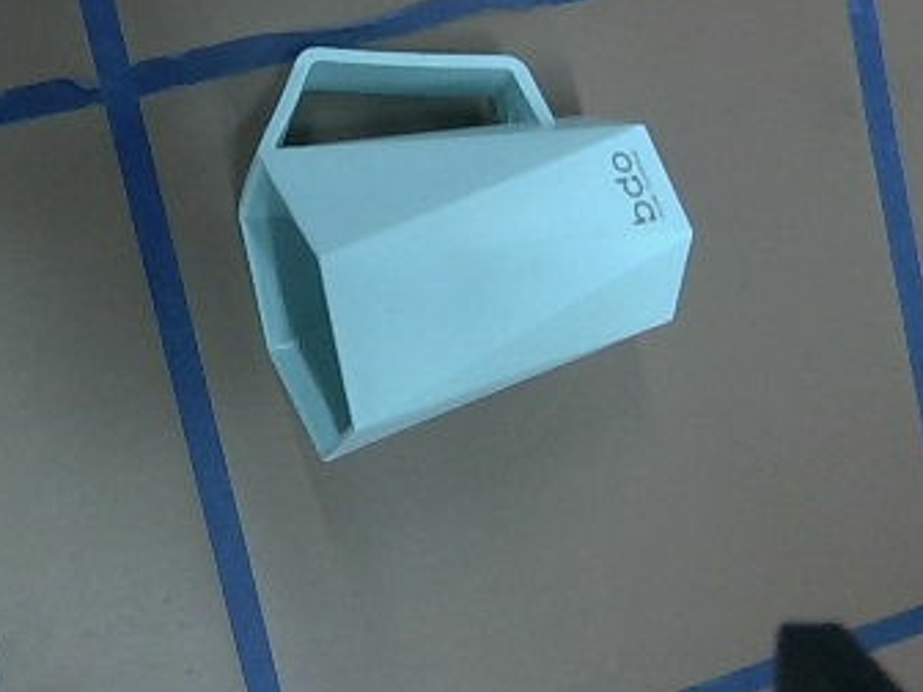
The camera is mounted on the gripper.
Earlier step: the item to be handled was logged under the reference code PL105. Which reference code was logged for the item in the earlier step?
PL105
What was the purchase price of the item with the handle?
The photo cannot show that.
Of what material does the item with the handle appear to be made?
It appears to be plastic.
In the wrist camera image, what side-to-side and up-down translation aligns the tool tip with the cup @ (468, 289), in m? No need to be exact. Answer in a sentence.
Slide 0.03 m to the right and 0.02 m up.
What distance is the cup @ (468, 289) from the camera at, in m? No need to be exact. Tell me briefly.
Close to 0.32 m.
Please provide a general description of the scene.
A light blue, faceted cup with an angular handle lies on its side on a plain brownish-grey surface. Strips of blue tape cross the surface around it. A dark object is partly visible at the lower right edge of the image.
